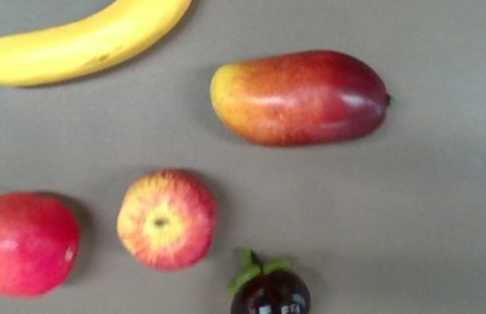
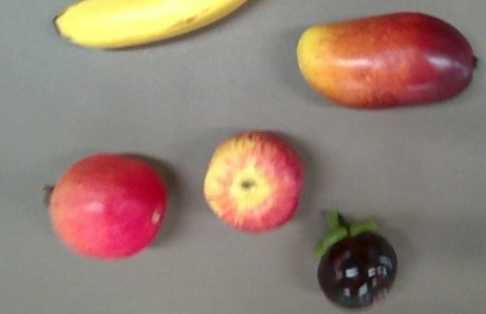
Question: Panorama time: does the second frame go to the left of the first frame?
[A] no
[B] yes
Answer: B

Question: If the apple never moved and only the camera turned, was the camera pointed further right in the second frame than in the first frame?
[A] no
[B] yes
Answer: A

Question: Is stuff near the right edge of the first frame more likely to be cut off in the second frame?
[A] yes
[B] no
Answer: A

